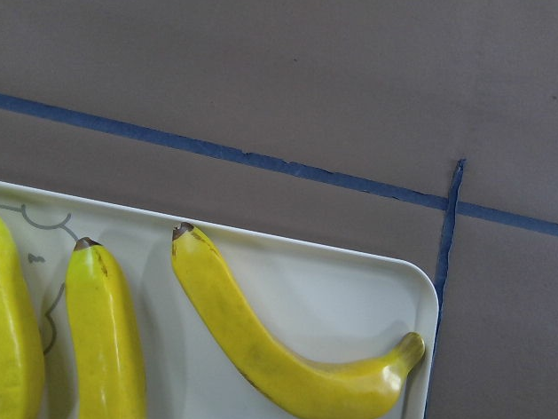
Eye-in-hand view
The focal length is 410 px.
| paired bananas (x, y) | (106,334) |
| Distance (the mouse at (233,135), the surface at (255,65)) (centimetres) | Not in this picture. |
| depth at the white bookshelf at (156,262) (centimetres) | White bookshelf not visible. |
